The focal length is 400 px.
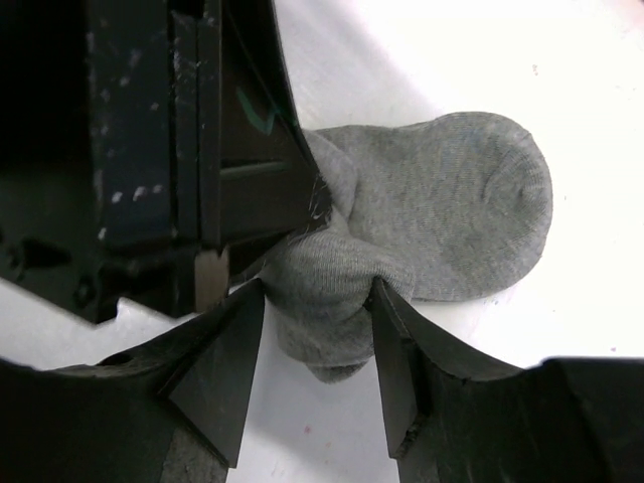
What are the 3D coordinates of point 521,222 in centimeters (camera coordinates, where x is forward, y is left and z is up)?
(16.4, -8.0, 0.7)

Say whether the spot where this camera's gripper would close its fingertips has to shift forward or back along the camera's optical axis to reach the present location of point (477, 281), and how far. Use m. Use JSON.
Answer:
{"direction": "forward", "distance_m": 0.021}

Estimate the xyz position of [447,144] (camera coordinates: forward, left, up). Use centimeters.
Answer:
(16.6, -4.9, 4.0)

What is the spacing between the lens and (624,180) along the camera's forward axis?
0.650 feet

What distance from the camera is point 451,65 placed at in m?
0.182

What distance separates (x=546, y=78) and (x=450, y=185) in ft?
0.265

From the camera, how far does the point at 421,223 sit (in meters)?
0.169

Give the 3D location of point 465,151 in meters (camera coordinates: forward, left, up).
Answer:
(0.166, -0.057, 0.037)

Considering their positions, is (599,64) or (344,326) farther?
(599,64)

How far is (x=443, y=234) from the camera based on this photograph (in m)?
0.170

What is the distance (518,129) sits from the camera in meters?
0.163

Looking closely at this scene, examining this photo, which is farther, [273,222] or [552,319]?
[552,319]

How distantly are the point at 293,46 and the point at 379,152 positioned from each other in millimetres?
59

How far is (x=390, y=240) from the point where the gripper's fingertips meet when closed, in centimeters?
3.9

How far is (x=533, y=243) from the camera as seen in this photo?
0.165 meters

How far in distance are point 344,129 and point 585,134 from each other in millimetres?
124

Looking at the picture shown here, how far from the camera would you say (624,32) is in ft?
0.652

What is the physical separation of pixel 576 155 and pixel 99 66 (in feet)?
0.694

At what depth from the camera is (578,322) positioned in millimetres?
193

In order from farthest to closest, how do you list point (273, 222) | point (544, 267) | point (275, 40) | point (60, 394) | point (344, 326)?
point (544, 267) → point (344, 326) → point (273, 222) → point (275, 40) → point (60, 394)

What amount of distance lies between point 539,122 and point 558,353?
0.113 metres

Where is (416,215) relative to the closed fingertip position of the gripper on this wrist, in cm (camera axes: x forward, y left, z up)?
(1.9, -4.2, 2.9)

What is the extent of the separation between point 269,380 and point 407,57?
0.510 ft

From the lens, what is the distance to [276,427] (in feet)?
0.551

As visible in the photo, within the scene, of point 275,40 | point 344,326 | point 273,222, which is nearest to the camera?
point 275,40

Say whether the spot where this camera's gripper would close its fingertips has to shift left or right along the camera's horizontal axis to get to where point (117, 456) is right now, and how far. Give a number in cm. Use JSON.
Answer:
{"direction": "left", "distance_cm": 2.5}

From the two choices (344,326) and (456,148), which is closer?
(344,326)
